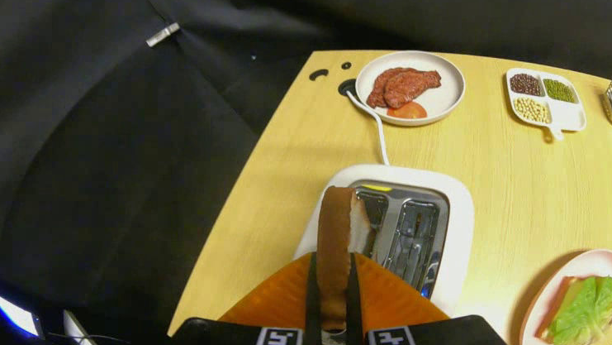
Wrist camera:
Which of these two is further from the camera: the wooden desk located at 544,191, the white plate located at 446,97?
=> The more distant is the white plate.
From the camera's point of view, is the tomato slice located at 408,110 more than 640 mm away? Reply YES or NO.
=> NO
Range to the white toaster located at 408,229?
=> About 178 mm from the camera.
Work out how far the point at 339,265 is from the camera's viewpoint.
=> Close to 124 mm.
Let me check the distance from the white plate located at 446,97 to the white toaster located at 408,229.
=> About 365 mm.
How far off is the point at 505,2 from whoever took this picture?
=> Somewhere near 321 mm.
Say how far the tomato slice located at 408,110 is from the wooden desk located at 544,191.
=> About 275 mm apart.
